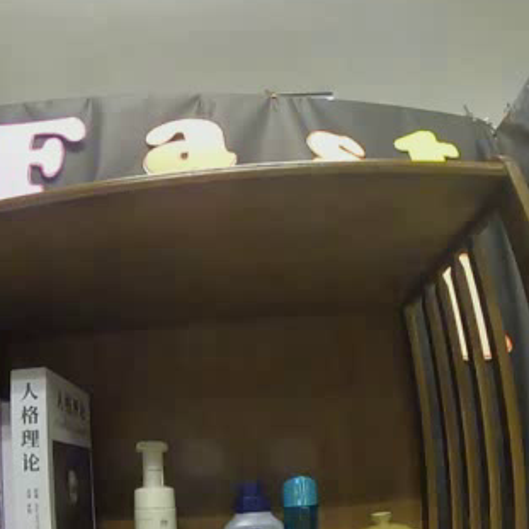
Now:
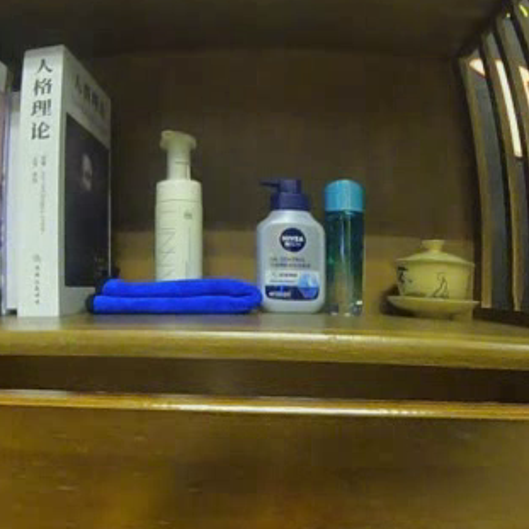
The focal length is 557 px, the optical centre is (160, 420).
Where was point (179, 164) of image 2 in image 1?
[153, 471]
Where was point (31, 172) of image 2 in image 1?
[26, 502]
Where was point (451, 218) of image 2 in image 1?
[400, 472]
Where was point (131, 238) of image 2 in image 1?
[114, 526]
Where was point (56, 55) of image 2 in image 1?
[40, 379]
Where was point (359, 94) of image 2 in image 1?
[312, 362]
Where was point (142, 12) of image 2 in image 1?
[111, 302]
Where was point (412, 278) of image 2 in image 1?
out of view
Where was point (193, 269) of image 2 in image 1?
out of view
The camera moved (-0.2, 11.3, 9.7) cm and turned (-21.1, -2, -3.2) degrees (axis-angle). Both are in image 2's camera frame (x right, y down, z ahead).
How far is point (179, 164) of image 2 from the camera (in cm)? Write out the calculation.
Same point in image 1: (153, 471)
Lens distortion: too large to triangulate
Estimated depth: about 47.0 cm
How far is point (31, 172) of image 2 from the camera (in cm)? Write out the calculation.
Same point in image 1: (26, 502)
Lens distortion: too large to triangulate
Estimated depth: about 37.9 cm
